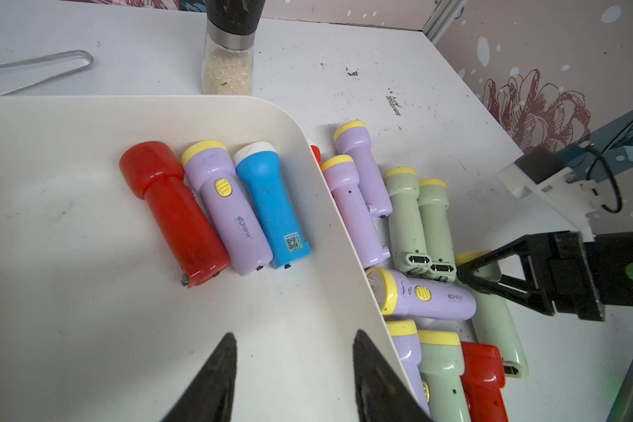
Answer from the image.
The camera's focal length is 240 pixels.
Operator: Moving the lilac plastic flashlight seen at (341, 174) horizontally to reach the red flashlight seen at (151, 169): right or left?
A. right
B. left
Robot: B.
Operator: To avoid the red flashlight seen at (151, 169), does the gripper need to move down or up in the image?
A. down
B. up
Robot: A.
